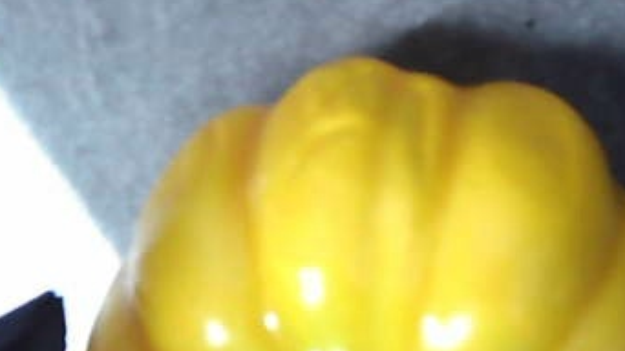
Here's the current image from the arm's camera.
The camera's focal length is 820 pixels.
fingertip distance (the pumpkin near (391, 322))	0.035 m
